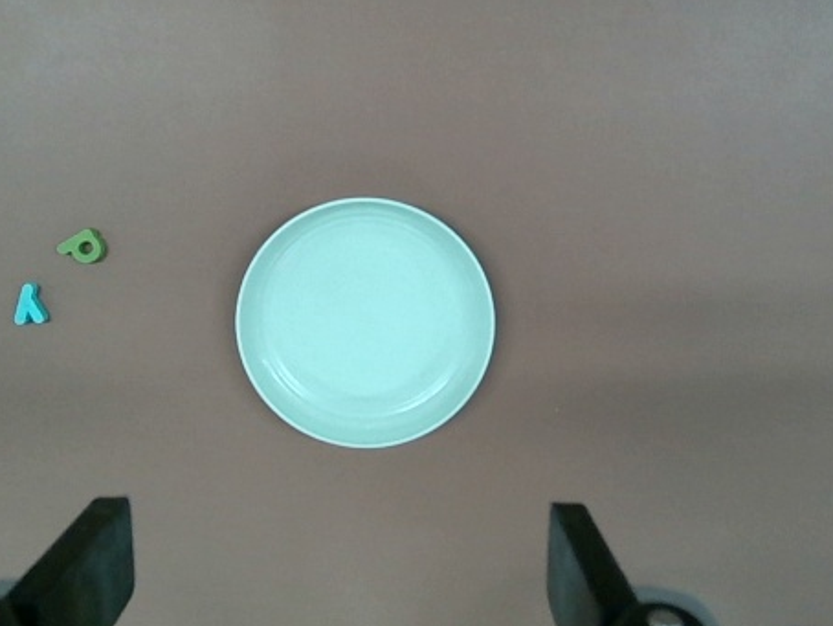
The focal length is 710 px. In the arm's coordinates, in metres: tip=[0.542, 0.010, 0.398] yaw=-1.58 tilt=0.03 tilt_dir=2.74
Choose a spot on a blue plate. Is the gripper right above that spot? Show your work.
Blue plate: at (366, 311)
Where the gripper would land: (381, 261)
Gap right in the image: about -0.013 m
Gap up in the image: about -0.040 m
Image right, in the arm's axes = (cos(yaw), sin(yaw)) = (cos(-1.58), sin(-1.58)) = (-0.009, -1.000)
Image up, in the arm's axes = (-sin(yaw), cos(yaw)) = (1.000, -0.009)
Move = gap right * image right + gap up * image up = -0.013 * (-0.009, -1.000) + (-0.040) * (1.000, -0.009) = (-0.040, 0.013) m
Target = tip + move = (0.542, 0.010) + (-0.040, 0.013) = (0.502, 0.023) m
Distance to move = sqrt((-0.040)^2 + 0.013^2) = 0.042 m
Lined up (within 0.02 m)? 0.042 >= 0.02, so no
